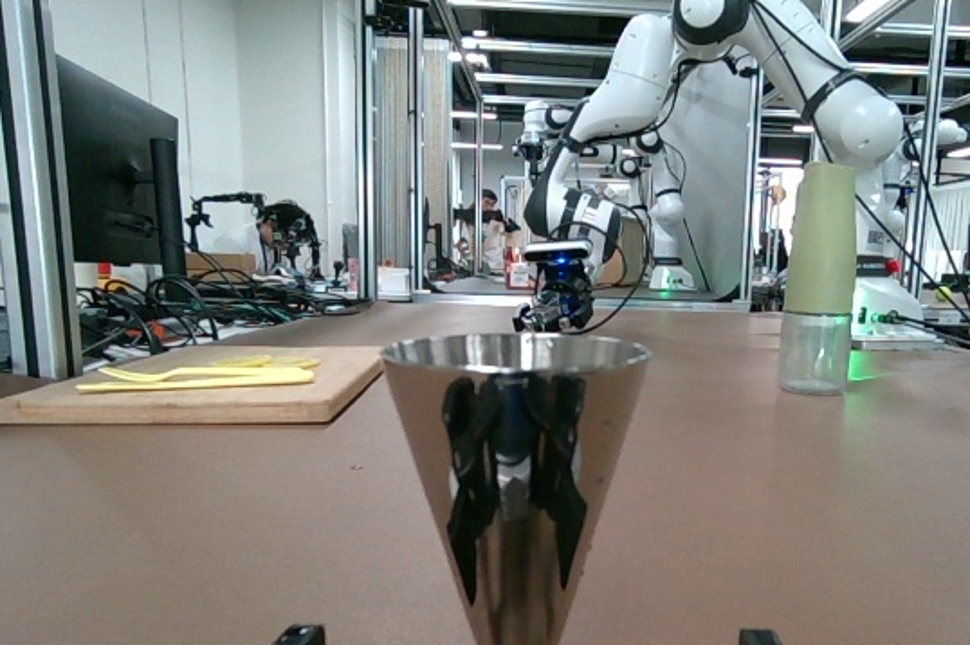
fingertips to the measuring cup located at (516, 478): 6.9 centimeters.
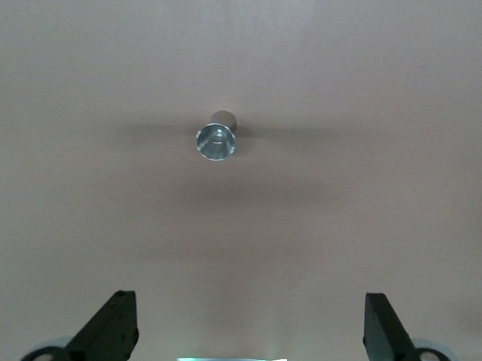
fingertips to the measuring cup located at (217, 137): 34.1 centimeters.
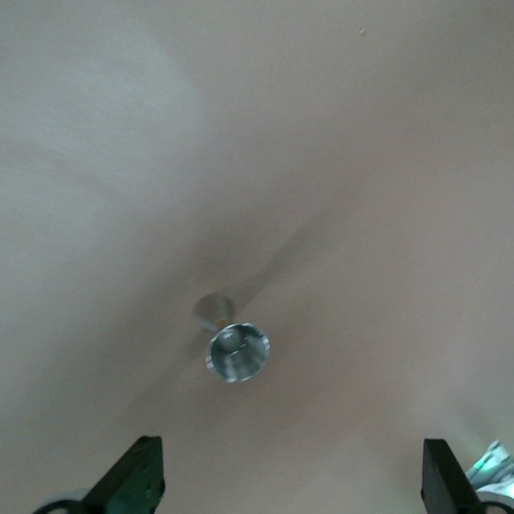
fingertips to the shiny steel hourglass measuring cup located at (236, 344): 20.1 centimeters.
